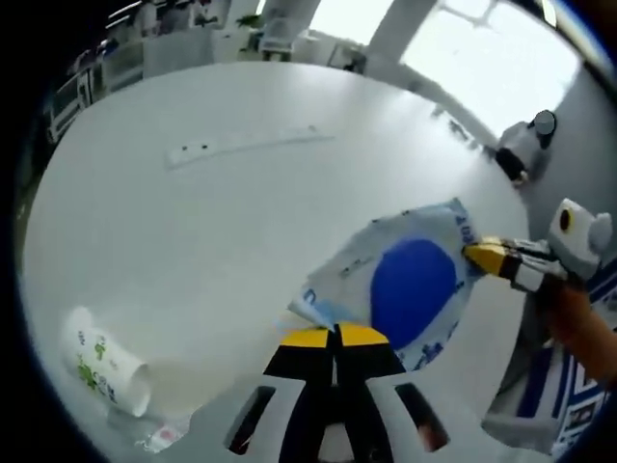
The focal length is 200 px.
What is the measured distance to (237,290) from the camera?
172 mm

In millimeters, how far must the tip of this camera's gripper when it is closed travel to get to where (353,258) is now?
44

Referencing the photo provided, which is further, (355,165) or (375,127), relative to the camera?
(375,127)

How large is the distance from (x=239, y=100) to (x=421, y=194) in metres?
0.43

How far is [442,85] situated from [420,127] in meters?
1.82

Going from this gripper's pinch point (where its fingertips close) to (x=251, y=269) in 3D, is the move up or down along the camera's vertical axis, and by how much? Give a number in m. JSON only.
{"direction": "up", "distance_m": 0.020}

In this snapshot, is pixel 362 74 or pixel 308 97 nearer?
pixel 308 97

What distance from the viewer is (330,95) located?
484 millimetres

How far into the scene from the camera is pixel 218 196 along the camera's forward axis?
21.3 centimetres

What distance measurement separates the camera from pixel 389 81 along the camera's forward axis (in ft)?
3.42

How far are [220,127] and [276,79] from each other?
33.7cm

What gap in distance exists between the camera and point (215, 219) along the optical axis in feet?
0.65

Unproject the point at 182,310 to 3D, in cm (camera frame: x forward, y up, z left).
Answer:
(14.3, -6.5, 13.2)

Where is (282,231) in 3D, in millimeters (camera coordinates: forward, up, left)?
(220, 7, 49)

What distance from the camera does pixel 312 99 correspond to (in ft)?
1.42

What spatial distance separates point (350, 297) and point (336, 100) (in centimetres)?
54.0

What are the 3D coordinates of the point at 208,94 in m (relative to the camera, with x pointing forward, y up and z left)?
(0.327, 0.333, 0.278)

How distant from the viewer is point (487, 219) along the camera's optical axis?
44.6cm

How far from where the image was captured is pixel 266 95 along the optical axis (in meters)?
0.38

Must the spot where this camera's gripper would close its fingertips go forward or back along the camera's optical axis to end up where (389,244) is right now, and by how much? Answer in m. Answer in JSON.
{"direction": "forward", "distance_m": 0.029}

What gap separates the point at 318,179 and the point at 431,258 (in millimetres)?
186

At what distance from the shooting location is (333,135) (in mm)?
359

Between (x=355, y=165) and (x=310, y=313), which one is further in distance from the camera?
(x=355, y=165)

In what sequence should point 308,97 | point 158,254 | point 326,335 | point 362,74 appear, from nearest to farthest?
point 326,335
point 158,254
point 308,97
point 362,74

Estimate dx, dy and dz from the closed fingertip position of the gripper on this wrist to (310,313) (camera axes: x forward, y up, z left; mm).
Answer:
(-15, 8, 7)

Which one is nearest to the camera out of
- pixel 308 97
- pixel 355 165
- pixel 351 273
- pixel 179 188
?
pixel 351 273

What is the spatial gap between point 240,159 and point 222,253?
14.3cm
